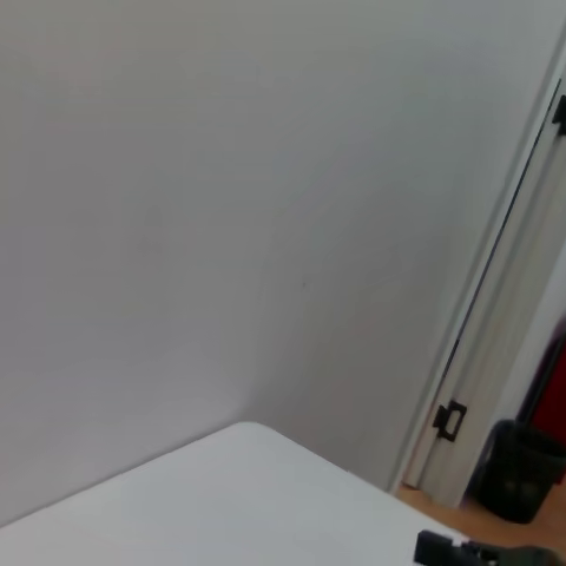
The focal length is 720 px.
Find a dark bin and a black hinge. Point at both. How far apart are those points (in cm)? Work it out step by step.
Dark bin: pixel (515, 473), depth ≈ 175.9 cm
Black hinge: pixel (447, 420), depth ≈ 173.2 cm
Difference across the image ≈ 21.9 cm
Depth difference = 175.9 - 173.2 = 2.7 cm
Distance = sqrt(difference across the image^2 + depth difference^2) = sqrt(21.9^2 + 2.7^2) = 22.1 cm
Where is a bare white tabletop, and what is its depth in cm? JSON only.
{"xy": [232, 508], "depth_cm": 59.4}
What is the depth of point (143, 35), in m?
0.44
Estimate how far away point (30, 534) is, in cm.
50.6
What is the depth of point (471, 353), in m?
1.67
